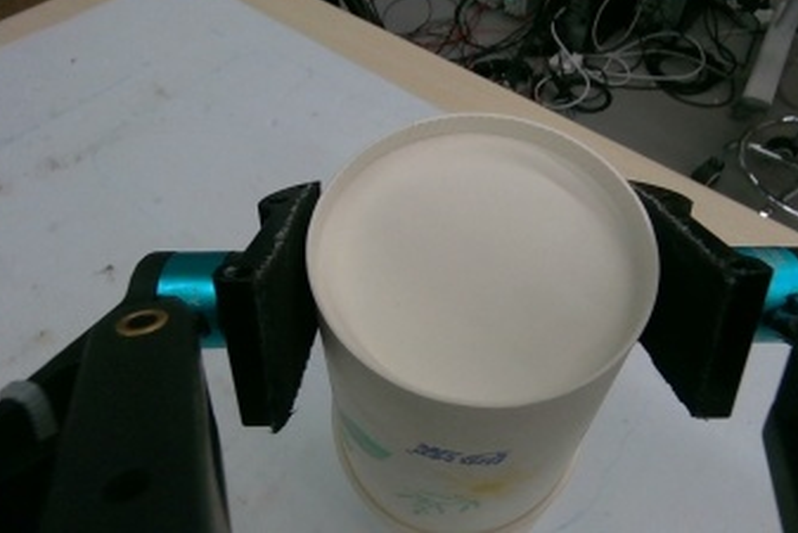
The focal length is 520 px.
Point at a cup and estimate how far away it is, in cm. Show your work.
Pixel: (481, 257)
Endpoints: (320, 323), (642, 323)
Size in pixels = 642 - 320 = 322 px
Real size ≈ 5.1 cm
Depth = focal length * real size / size in pixels = 520 * 5.1 / 322 = 8.2 cm
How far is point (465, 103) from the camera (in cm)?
43.1
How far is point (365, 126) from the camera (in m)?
0.392
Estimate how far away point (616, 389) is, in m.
0.269
